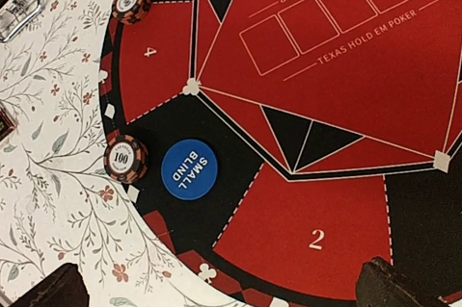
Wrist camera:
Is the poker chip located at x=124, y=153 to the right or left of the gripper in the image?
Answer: Left
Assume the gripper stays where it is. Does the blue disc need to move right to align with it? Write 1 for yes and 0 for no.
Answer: 1
